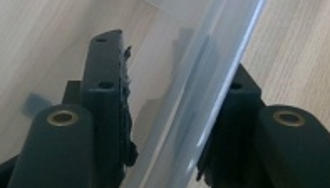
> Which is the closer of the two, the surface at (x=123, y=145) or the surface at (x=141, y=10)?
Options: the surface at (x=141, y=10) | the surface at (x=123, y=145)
the surface at (x=123, y=145)
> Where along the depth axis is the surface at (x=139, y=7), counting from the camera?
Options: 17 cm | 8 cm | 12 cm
17 cm
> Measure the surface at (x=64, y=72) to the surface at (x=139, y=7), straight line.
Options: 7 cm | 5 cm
5 cm
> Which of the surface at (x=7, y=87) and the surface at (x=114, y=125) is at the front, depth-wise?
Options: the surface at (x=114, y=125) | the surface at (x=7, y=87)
the surface at (x=114, y=125)
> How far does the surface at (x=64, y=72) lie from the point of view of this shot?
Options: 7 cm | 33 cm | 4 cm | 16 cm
16 cm
